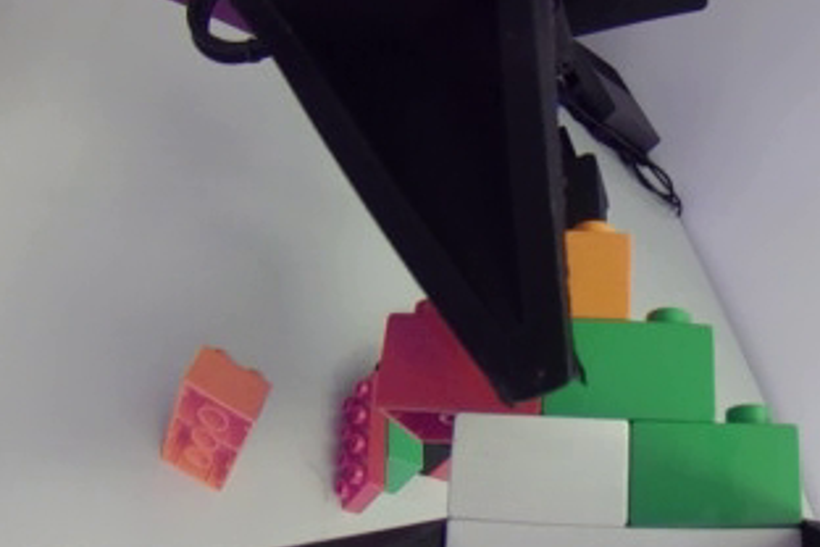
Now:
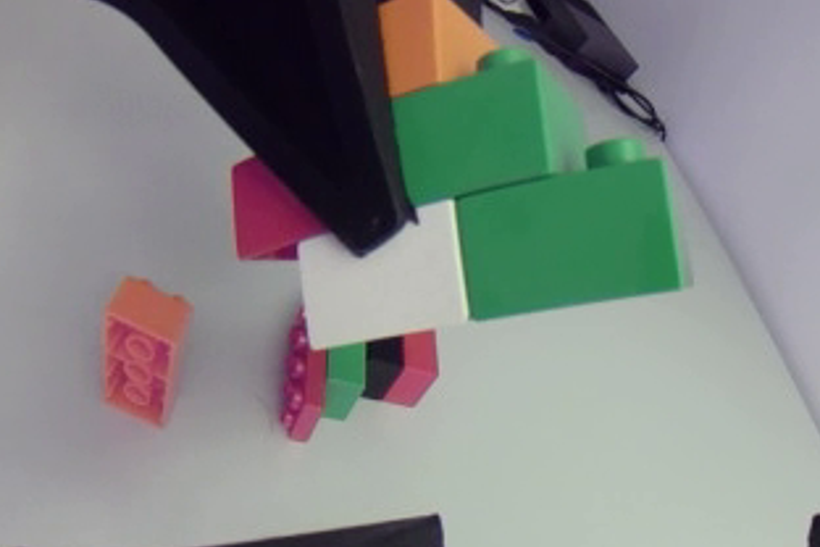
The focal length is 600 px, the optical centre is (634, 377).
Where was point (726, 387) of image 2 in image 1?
hidden
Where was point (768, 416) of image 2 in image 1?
hidden
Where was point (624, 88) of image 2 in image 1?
[644, 160]
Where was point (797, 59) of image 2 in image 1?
[817, 147]
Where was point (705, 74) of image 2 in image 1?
[725, 154]
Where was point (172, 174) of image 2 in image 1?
[225, 224]
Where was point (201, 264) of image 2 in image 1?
[255, 323]
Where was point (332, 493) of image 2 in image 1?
out of view
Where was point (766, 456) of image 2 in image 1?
hidden
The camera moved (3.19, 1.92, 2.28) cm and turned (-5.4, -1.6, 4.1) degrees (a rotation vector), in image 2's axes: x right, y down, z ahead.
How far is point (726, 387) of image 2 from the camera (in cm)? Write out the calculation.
In image 1: hidden, so can't triangulate
Estimated depth ≈ 55.5 cm
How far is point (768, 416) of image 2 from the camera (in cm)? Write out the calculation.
In image 1: hidden, so can't triangulate
Estimated depth ≈ 58.3 cm
